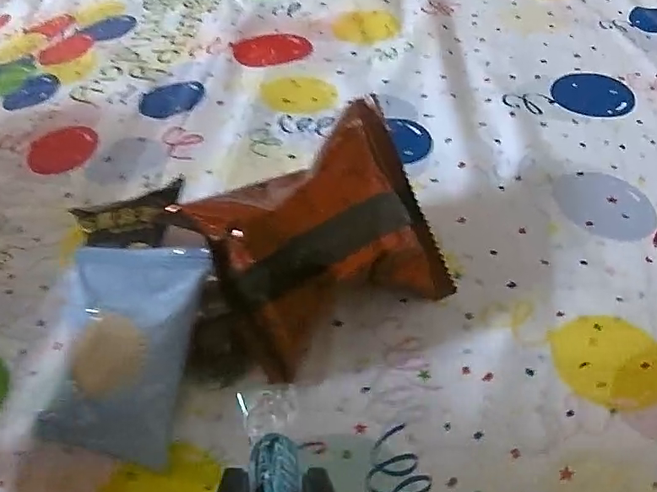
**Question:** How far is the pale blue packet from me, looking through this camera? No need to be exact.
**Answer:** Approximately 223 mm

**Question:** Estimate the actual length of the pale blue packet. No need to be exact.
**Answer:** Approximately 78 mm

